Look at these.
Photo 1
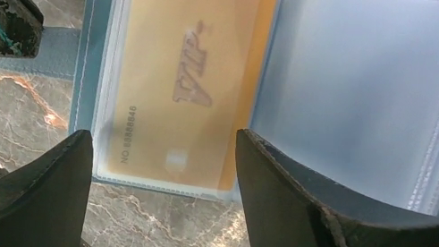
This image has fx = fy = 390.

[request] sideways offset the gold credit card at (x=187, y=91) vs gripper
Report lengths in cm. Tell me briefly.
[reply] 0.9cm to the right, roughly.
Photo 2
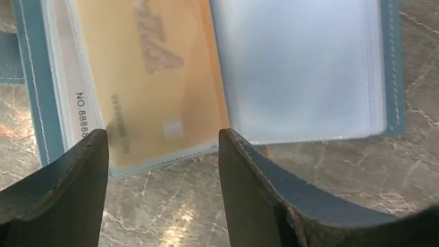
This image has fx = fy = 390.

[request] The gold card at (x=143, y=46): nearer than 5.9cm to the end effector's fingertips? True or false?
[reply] true
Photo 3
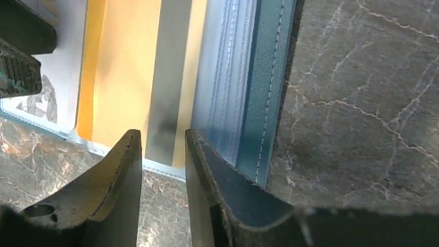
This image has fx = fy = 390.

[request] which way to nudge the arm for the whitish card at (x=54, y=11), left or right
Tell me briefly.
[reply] left
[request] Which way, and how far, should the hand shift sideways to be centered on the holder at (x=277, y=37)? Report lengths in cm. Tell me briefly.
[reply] 4.0cm to the right, approximately.
